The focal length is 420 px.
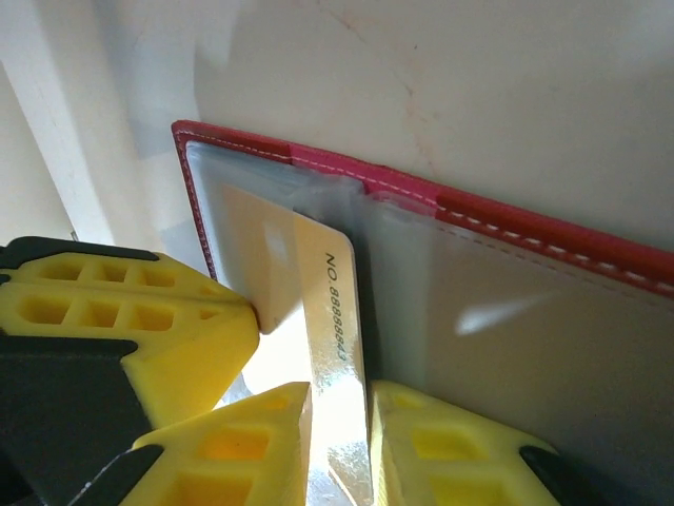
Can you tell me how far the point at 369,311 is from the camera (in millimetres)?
89

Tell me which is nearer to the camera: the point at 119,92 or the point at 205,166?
the point at 205,166

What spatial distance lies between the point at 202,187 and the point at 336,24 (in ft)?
0.23

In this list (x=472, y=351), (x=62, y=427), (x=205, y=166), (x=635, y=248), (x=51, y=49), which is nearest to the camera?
(x=635, y=248)

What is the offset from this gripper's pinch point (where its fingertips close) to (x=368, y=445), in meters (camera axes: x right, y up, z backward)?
(0.006, -0.012, -0.003)

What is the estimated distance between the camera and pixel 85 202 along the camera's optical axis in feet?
1.29

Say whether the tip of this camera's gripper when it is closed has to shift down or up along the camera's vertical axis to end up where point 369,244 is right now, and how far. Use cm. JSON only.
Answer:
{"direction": "up", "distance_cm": 3.5}

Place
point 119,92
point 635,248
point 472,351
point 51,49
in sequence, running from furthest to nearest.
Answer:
point 51,49
point 119,92
point 472,351
point 635,248

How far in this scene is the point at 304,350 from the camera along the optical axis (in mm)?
106

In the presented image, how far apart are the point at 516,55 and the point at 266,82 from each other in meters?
0.06

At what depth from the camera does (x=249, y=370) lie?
0.494 feet

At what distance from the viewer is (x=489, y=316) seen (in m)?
0.07

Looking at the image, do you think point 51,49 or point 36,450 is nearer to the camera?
point 36,450

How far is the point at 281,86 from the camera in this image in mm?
90

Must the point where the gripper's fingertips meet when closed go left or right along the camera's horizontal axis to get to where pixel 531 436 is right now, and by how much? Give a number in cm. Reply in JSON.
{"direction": "right", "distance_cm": 3.0}

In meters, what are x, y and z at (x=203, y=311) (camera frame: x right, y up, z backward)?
(-0.036, -0.016, -0.114)

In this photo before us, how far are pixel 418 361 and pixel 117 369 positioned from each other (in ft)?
0.21

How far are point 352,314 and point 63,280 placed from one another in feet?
0.26

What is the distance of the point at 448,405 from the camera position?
77mm

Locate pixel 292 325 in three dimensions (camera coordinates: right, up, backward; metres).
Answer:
(-0.011, -0.018, -0.106)

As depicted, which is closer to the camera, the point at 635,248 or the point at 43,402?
the point at 635,248

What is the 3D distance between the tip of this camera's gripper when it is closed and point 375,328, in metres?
0.02

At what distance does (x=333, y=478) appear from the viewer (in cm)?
12.3

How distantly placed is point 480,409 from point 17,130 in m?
0.63

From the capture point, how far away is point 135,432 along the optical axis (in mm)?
100

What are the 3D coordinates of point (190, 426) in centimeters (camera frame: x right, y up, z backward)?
(-2.5, -2.9, -7.0)

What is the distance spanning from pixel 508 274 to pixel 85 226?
505mm
